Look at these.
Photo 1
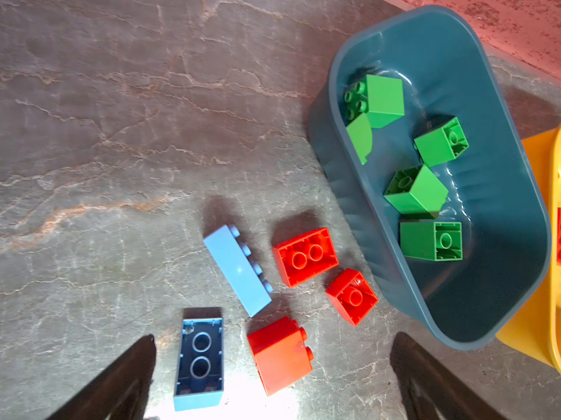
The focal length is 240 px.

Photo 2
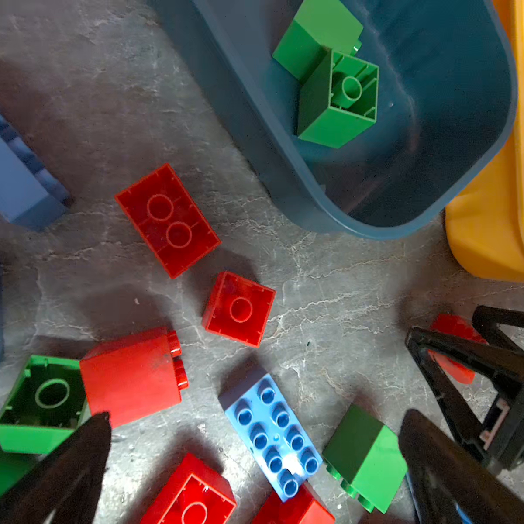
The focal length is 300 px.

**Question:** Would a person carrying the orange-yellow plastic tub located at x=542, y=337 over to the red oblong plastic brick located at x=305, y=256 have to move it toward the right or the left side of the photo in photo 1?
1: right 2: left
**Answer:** 2: left

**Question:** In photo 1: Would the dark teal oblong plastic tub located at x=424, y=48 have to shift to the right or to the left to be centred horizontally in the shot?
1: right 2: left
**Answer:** 2: left

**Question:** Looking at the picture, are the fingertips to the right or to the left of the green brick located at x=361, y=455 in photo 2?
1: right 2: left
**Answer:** 2: left

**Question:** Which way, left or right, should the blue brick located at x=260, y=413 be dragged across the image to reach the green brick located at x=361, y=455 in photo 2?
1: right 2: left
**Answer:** 1: right

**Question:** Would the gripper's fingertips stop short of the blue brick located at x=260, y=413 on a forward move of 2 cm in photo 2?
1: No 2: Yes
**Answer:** 2: Yes

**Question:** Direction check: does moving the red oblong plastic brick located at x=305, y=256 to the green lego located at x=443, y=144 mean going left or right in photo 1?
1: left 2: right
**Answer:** 2: right

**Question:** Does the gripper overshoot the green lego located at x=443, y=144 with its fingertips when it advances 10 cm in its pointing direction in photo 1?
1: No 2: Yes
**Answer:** 1: No

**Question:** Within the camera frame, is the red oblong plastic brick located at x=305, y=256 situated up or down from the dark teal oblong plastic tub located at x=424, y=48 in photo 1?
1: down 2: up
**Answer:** 1: down

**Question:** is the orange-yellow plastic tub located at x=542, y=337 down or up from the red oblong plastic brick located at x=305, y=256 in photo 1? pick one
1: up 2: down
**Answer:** 2: down

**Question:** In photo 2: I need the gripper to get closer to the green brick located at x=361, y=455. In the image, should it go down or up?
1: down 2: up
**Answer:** 1: down

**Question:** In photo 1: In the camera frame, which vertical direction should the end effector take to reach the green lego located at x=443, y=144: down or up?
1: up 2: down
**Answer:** 1: up

